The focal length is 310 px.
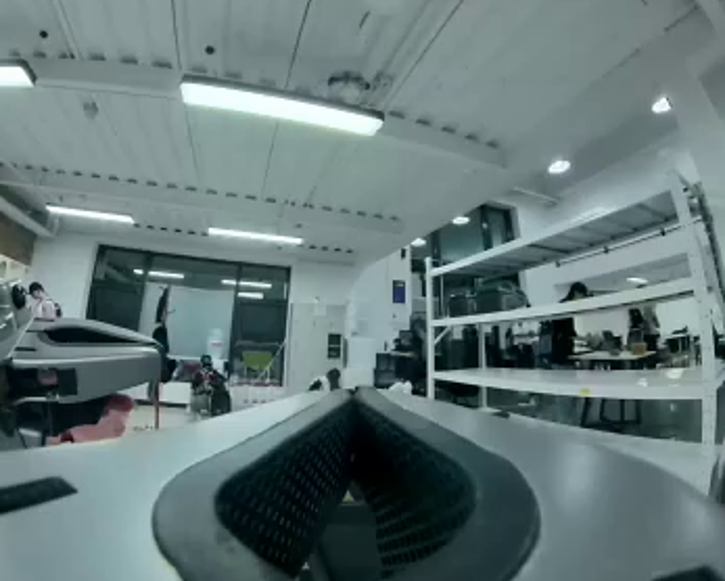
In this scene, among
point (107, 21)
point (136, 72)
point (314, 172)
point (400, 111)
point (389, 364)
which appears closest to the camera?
point (107, 21)

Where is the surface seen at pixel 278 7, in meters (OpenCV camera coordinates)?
(-0.433, -1.442, 1.201)

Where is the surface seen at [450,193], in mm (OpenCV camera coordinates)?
(988, -1064, 3337)

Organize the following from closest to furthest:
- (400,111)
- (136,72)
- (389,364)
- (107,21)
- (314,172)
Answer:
(107,21) → (136,72) → (400,111) → (314,172) → (389,364)

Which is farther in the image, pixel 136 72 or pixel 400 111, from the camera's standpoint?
pixel 400 111

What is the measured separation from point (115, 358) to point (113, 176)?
404.0 centimetres

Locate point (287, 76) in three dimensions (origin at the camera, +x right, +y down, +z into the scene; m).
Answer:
(-0.486, -1.364, 1.704)

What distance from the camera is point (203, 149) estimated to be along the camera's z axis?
8.240 feet

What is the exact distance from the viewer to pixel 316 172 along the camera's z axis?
297.0cm

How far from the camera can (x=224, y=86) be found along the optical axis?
1.349m

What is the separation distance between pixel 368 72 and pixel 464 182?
1.751 metres

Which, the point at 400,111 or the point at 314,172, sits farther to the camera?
the point at 314,172

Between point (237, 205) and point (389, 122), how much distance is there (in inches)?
90.77

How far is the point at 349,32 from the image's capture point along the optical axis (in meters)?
1.384

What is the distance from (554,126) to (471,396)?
3.480 meters

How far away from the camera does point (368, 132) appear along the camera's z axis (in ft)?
5.889

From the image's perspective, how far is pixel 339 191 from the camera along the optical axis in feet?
11.160

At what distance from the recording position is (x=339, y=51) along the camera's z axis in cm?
151.5

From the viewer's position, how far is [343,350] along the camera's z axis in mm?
5501

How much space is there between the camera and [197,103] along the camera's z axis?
1440mm

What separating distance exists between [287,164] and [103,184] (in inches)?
93.31

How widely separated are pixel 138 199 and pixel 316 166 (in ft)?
7.328

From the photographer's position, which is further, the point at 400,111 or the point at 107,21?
the point at 400,111
